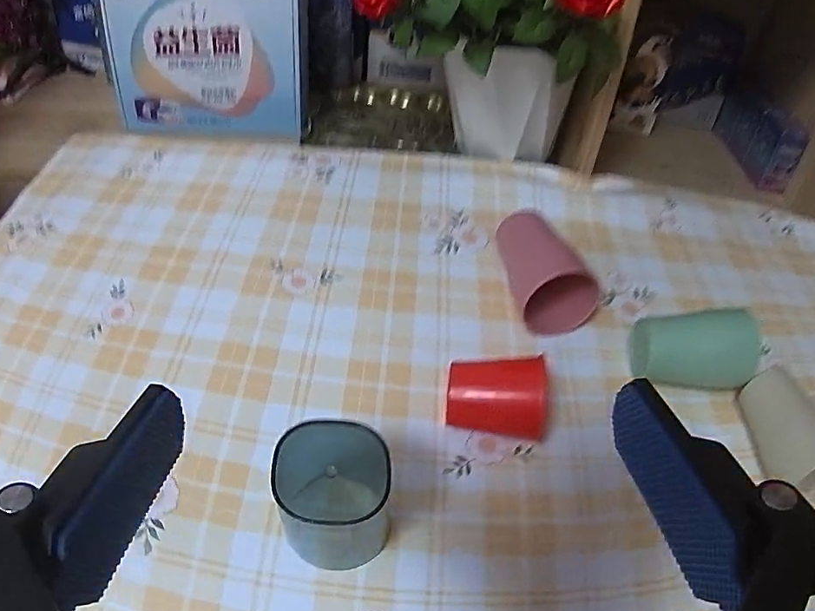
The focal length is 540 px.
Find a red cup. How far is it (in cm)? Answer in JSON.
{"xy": [502, 397], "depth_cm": 33.6}
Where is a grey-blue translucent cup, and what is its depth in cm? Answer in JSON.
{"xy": [333, 468], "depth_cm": 27.2}
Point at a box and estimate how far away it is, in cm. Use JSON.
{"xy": [203, 41], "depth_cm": 62.0}
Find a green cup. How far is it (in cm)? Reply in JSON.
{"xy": [713, 346], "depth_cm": 36.9}
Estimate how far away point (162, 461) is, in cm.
9.4
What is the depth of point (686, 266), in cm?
52.6
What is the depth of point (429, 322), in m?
0.448
